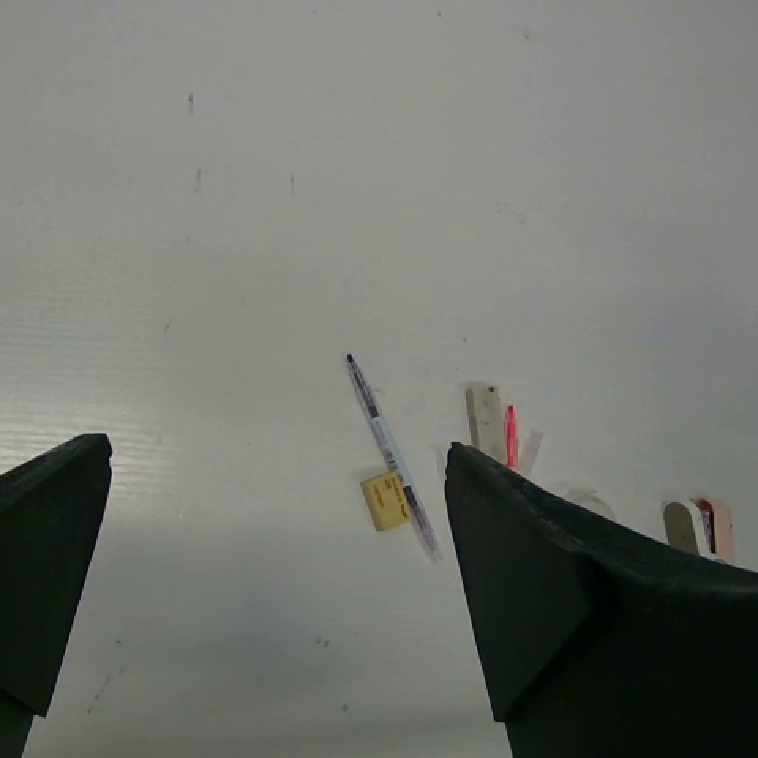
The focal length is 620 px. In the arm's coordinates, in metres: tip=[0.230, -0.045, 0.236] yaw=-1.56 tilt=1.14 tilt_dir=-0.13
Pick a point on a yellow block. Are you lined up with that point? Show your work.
Yellow block: pixel (384, 493)
Where the gripper would land if lowered vertically: (178, 500)
Gap right in the picture ≈ 0.125 m
Gap up in the picture ≈ 0.007 m
Picture right, in the arm's axes = (cos(yaw), sin(yaw)) = (cos(-1.56), sin(-1.56)) = (0.011, -1.000)
Picture up, in the arm's axes = (-sin(yaw), cos(yaw)) = (1.000, 0.011)
Move = gap right · picture right + gap up · picture up = 0.125 · (0.011, -1.000) + 0.007 · (1.000, 0.011) = (0.008, -0.125) m
New position = tip + move = (0.230, -0.045) + (0.008, -0.125) = (0.238, -0.170) m
Distance to move = √(0.008² + (-0.125)²) = 0.125 m
Lined up (within 0.02 m)? 0.125 ≥ 0.02, so no
